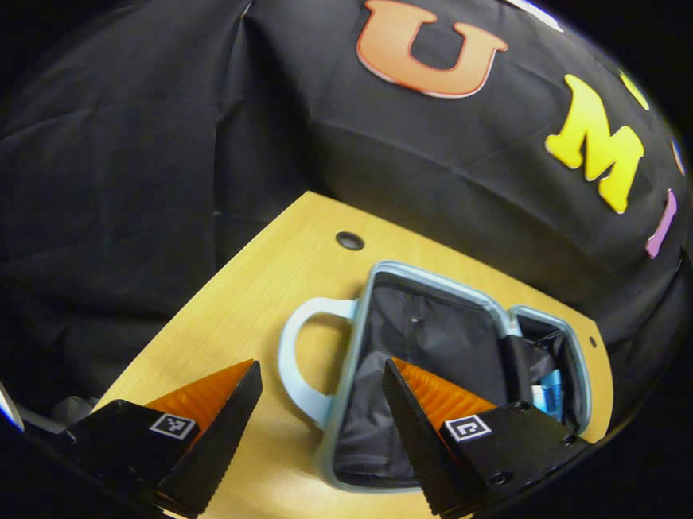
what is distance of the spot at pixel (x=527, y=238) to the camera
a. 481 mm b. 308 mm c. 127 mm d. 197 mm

a.

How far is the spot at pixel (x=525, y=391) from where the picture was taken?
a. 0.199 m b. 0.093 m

a.

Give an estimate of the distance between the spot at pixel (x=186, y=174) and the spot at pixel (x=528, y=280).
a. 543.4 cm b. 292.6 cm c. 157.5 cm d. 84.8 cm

d.

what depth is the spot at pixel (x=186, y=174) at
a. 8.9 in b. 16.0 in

b.

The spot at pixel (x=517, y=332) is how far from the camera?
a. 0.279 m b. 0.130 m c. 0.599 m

a.

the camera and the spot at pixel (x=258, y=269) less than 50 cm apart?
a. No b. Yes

b.

